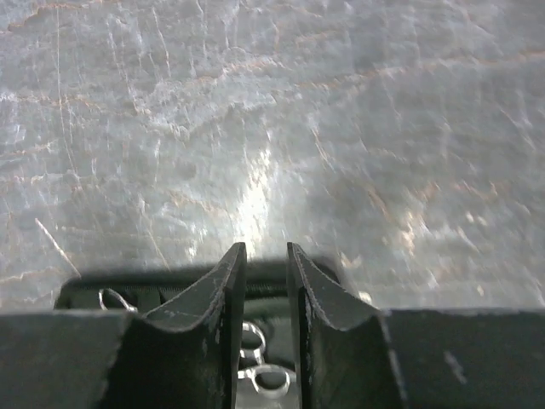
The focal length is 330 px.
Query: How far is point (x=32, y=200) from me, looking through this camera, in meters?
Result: Its depth is about 0.261m.
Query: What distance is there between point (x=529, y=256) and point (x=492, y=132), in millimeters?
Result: Roughly 69mm in a straight line.
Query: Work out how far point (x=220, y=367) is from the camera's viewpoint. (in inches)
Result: Estimated at 3.3in.
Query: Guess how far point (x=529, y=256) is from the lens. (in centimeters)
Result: 17.5cm, roughly.
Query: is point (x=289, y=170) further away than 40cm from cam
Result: no
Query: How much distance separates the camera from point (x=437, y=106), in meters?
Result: Point (x=437, y=106) sits about 0.174m away.
